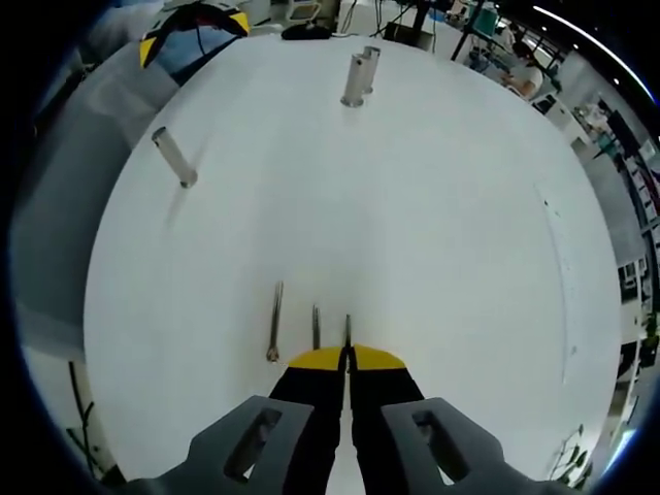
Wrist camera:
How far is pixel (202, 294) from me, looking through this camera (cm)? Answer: 13.1 centimetres
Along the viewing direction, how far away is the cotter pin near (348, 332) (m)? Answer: 0.135 metres
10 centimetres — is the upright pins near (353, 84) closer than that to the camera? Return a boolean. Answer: False
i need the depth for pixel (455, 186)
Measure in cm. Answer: 19.0 centimetres
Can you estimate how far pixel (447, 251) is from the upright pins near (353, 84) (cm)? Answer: 19.6 centimetres
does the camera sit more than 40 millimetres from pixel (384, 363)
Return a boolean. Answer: True
